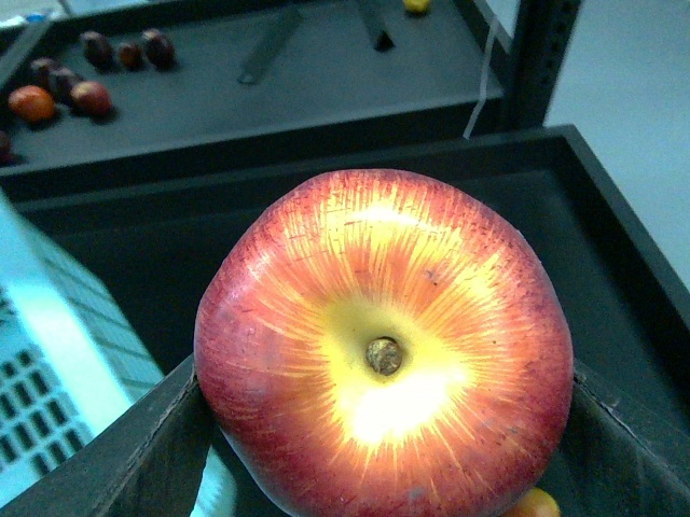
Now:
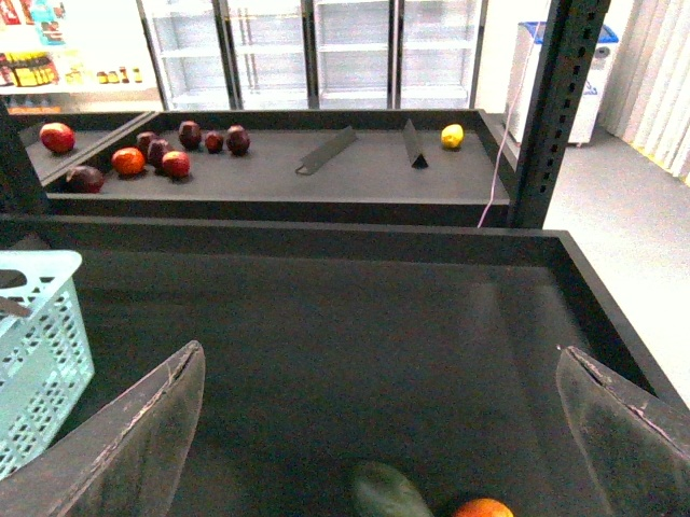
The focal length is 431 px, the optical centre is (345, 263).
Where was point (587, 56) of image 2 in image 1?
out of view
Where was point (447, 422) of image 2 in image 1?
hidden
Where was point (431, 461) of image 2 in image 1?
hidden
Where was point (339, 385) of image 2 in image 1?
hidden
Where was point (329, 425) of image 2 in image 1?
hidden
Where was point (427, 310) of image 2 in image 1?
hidden
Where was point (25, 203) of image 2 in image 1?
out of view
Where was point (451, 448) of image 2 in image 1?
hidden
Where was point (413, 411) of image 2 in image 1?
hidden
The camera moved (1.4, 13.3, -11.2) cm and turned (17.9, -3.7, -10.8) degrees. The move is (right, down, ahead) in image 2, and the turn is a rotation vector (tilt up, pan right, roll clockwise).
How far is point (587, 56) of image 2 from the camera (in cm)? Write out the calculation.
Same point in image 1: out of view, so can't triangulate
Estimated depth ≈ 65.1 cm
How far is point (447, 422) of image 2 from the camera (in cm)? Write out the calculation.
Same point in image 1: hidden, so can't triangulate
Estimated depth ≈ 55.0 cm
